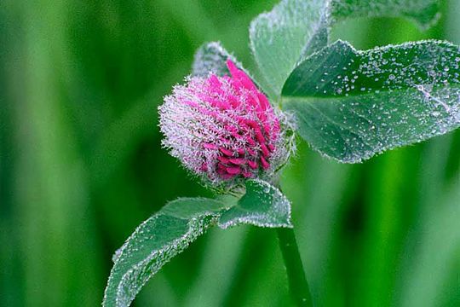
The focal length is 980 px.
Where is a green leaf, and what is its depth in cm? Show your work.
Position in the image: (376, 97)
Edge pixels: (284, 107), (459, 83)
Span in the image = √((459 − 284)² + (107 − 83)²) = 177 px
Actual span ≈ 3.0 cm
Depth = focal length × actual span / span in the image = 980 × 3.0 / 177 = 16.6 cm
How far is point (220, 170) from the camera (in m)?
0.17
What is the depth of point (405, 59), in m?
0.16
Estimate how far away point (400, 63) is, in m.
0.16
